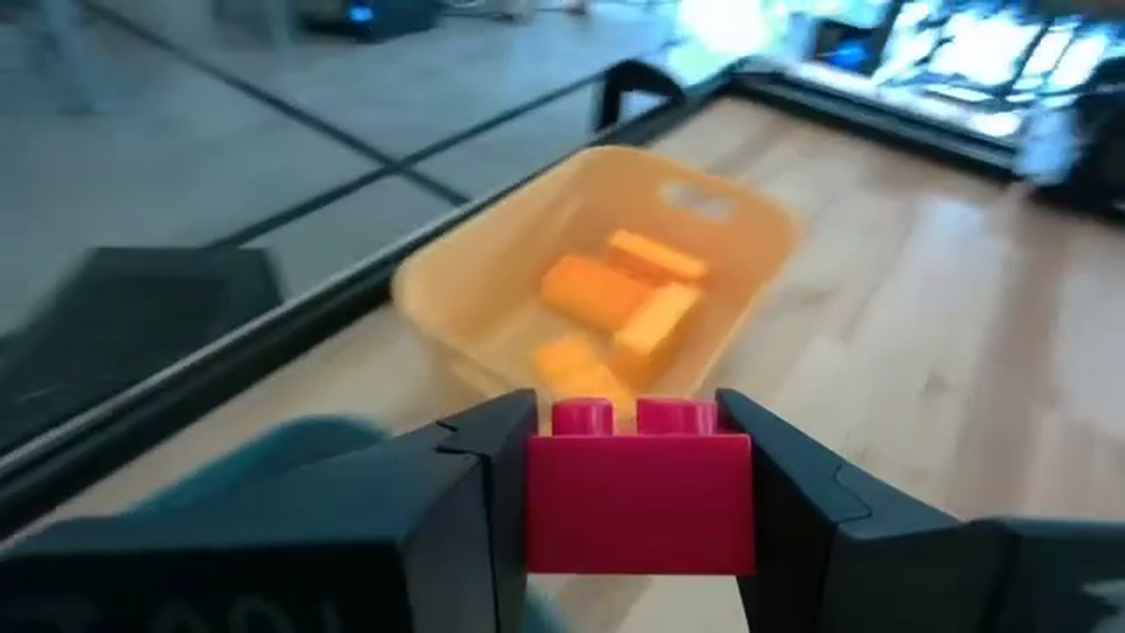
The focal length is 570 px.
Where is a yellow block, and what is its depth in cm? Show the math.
Pixel: (642, 255)
Edges: (608, 241), (698, 280)
Apparent size = sqrt((698 - 608)^2 + (280 - 241)^2) = 98 px
Physical size: about 6.5 cm
Depth = focal length * physical size / apparent size = 570 * 6.5 / 98 = 37.8 cm
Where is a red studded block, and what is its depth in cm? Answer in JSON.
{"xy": [638, 498], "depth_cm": 7.9}
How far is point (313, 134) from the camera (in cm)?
223.4
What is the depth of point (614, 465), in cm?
8.0
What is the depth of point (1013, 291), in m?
0.42
